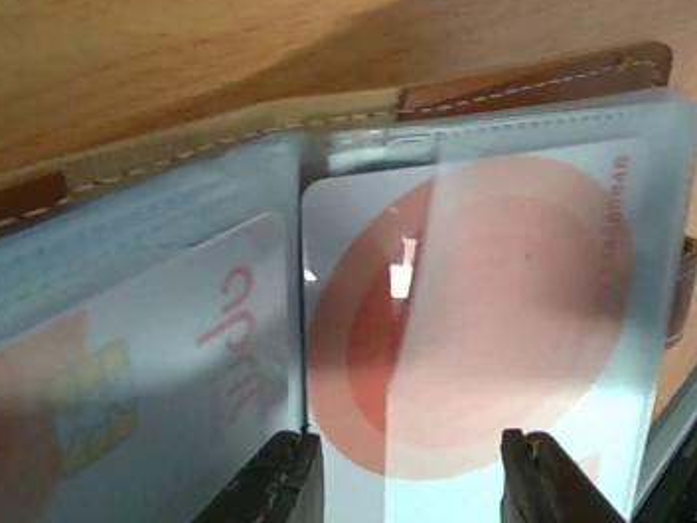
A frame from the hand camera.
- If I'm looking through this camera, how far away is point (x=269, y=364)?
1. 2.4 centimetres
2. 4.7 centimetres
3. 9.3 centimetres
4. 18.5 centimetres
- 3
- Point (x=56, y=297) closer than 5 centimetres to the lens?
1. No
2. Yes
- 1
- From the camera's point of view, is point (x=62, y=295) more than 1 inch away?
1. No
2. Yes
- 2
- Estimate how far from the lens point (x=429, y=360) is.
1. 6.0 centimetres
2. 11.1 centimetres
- 2
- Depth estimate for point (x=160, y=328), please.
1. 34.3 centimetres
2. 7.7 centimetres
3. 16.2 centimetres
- 2
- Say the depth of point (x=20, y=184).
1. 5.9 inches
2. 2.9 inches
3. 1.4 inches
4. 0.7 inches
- 2
